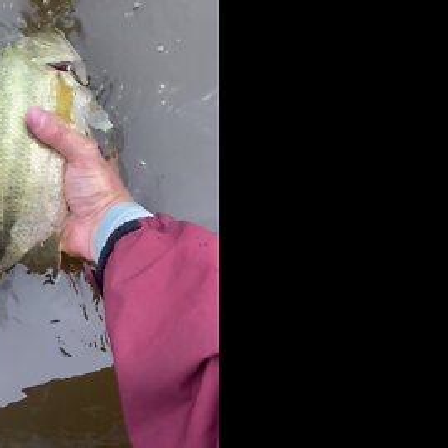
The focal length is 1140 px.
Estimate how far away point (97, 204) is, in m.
1.264
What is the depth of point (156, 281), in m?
1.065
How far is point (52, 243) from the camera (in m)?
1.273
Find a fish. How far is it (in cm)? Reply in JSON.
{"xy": [22, 160], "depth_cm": 122.6}
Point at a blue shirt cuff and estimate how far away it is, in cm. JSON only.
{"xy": [115, 223], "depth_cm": 120.0}
